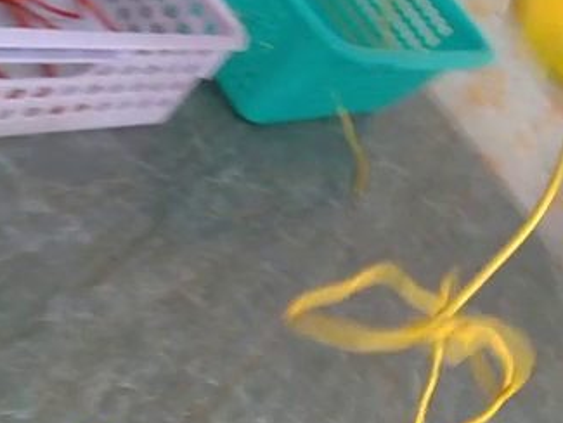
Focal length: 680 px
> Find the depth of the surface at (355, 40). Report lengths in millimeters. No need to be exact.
649
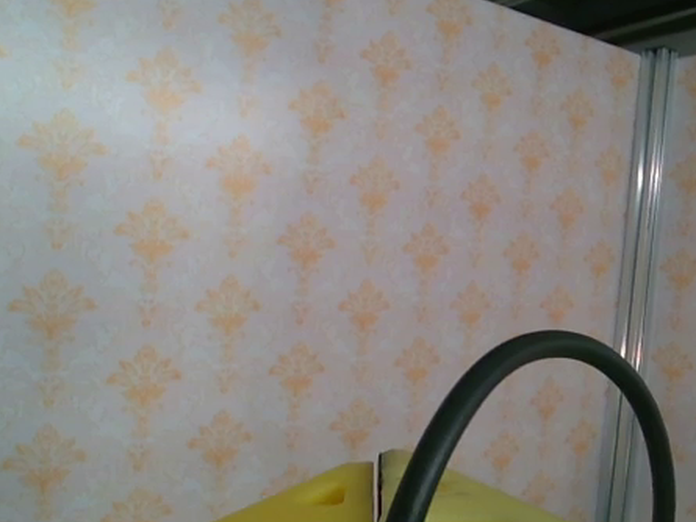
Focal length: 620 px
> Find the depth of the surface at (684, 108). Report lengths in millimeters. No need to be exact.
777
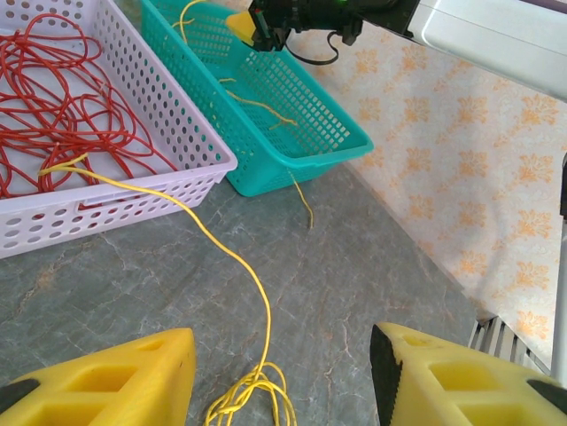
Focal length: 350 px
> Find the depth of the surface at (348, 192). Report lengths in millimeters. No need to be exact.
640
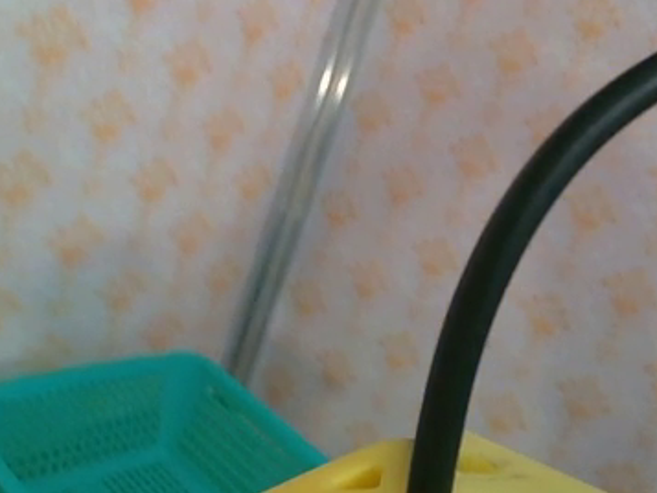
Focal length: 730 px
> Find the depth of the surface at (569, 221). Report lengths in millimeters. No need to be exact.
727
